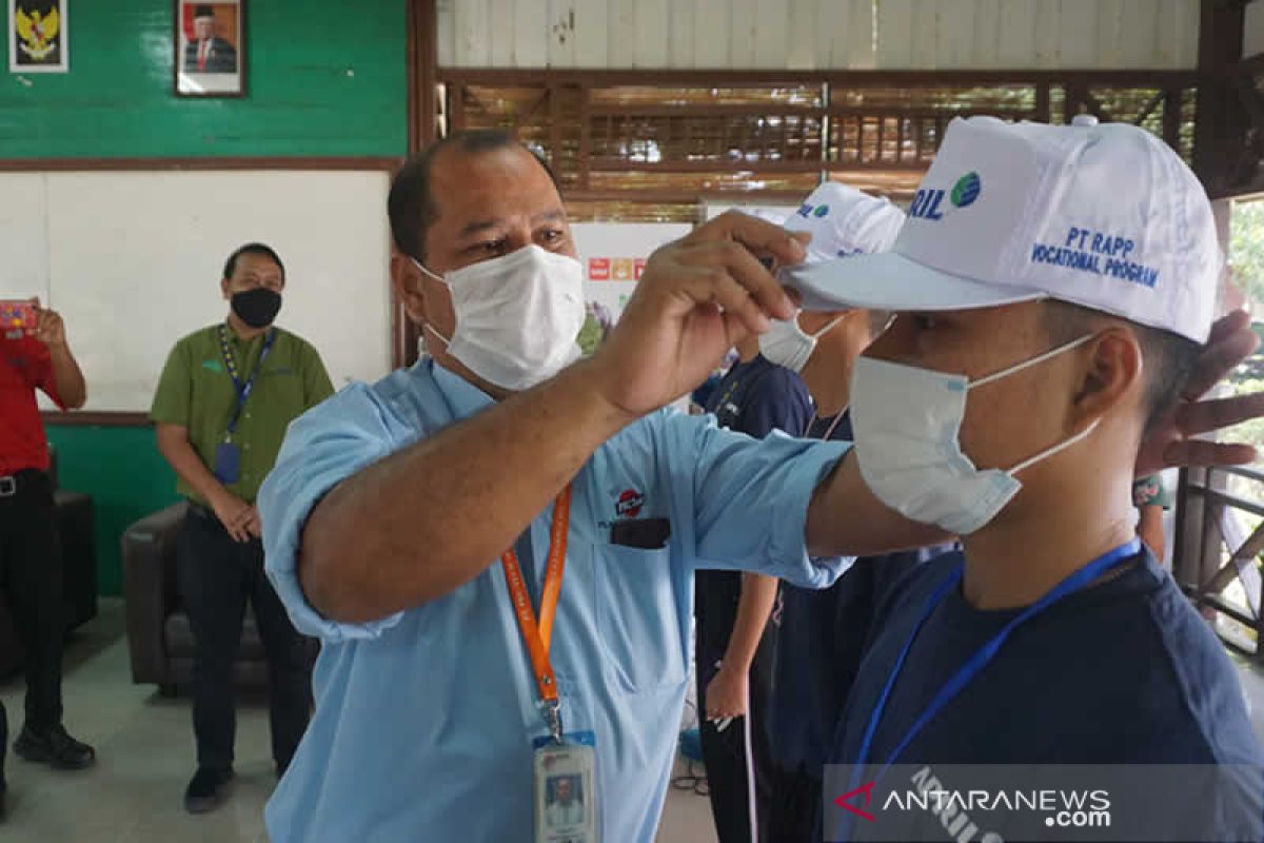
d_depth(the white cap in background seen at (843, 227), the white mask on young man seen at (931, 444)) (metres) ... 0.688
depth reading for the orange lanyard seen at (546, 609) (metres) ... 0.977
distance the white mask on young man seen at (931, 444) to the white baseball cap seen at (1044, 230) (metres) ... 0.158
